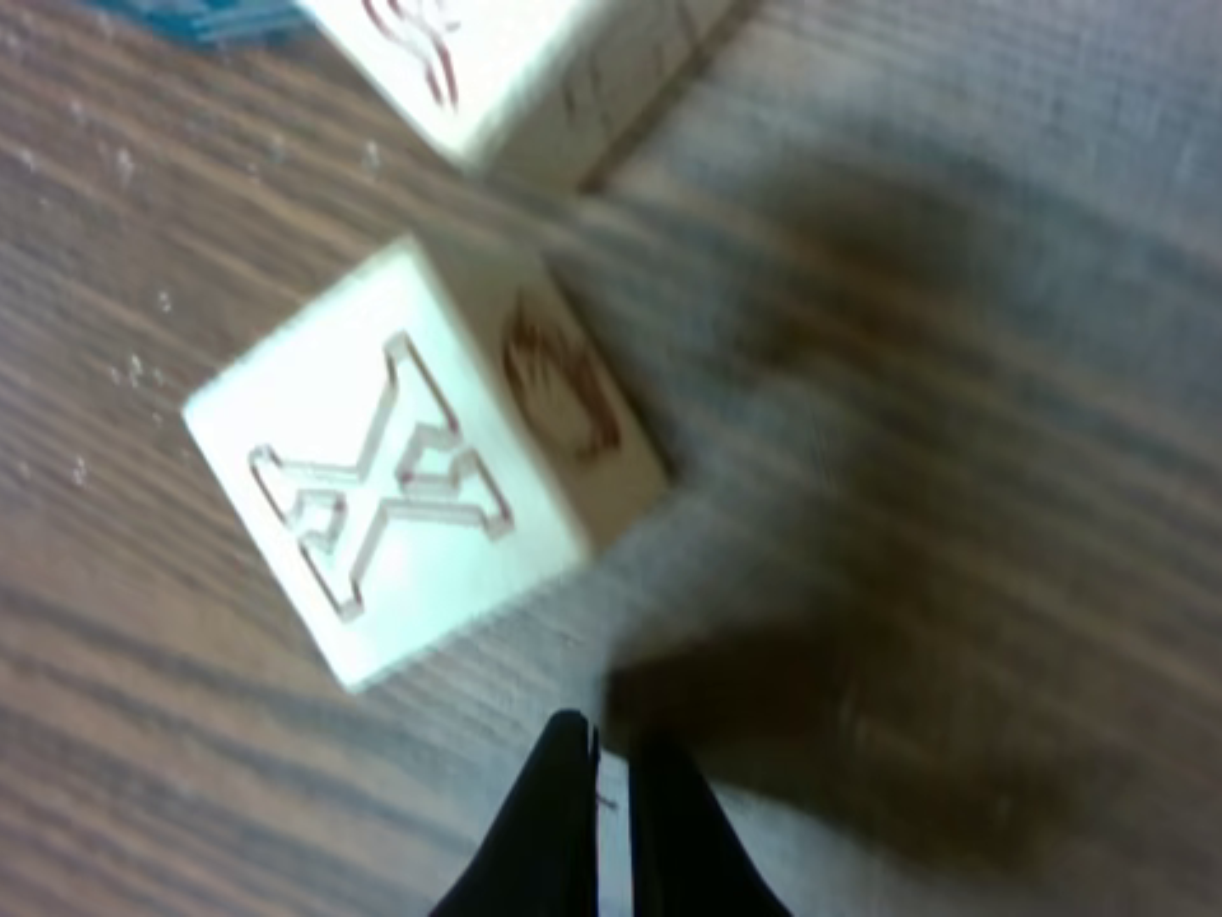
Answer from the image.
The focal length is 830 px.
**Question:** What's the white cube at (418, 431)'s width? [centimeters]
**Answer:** 3.8

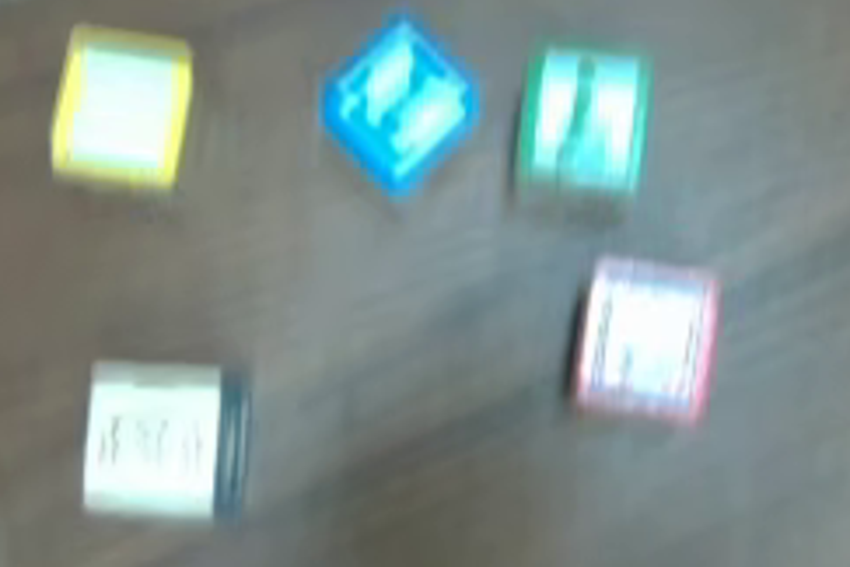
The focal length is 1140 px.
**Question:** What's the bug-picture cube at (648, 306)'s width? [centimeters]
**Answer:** 3.0

